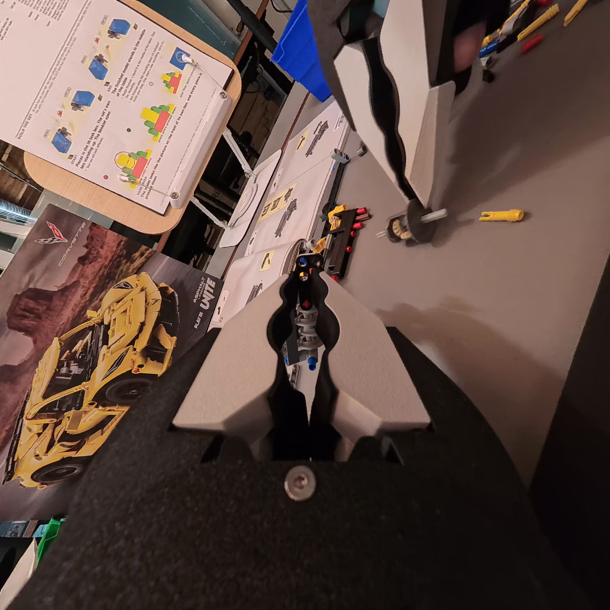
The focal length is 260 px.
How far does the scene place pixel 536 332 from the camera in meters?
0.113

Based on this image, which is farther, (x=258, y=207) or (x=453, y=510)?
(x=258, y=207)

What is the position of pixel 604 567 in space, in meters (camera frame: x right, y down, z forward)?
(0.079, 0.070, 0.068)

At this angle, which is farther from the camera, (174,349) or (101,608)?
(174,349)

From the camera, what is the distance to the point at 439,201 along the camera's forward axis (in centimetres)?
17.9

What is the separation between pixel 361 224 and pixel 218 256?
460mm

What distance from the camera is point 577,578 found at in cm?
7.1

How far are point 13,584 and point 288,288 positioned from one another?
446 mm

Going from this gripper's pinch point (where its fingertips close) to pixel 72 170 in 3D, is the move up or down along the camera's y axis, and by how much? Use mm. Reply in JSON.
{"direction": "up", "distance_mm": 199}

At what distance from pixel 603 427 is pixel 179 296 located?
1.550ft

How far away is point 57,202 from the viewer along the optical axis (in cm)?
312.8

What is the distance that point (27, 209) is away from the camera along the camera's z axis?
3.202m

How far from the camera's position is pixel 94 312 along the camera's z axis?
1.204 feet

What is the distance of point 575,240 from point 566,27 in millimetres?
150

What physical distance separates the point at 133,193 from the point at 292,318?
1.419ft

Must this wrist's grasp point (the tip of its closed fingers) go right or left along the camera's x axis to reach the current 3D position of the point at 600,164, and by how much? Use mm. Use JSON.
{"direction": "right", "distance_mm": 136}

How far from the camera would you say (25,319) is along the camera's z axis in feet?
1.068

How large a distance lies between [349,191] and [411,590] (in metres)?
0.291

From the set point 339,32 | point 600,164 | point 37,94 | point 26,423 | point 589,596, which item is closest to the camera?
point 589,596

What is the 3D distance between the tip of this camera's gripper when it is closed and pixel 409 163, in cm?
9.0

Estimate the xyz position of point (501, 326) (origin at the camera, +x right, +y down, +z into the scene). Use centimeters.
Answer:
(9.5, 1.0, 12.4)

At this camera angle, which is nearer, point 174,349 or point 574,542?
point 574,542

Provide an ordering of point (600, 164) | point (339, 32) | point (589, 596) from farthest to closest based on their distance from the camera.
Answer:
point (339, 32) > point (600, 164) > point (589, 596)

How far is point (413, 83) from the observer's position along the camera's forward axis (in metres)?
0.124

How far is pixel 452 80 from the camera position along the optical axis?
120 mm

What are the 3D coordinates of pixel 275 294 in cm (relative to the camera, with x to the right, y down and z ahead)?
(-1.3, -0.5, 11.3)

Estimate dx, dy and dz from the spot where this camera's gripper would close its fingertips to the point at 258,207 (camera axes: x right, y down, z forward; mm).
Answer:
(-94, -180, 359)
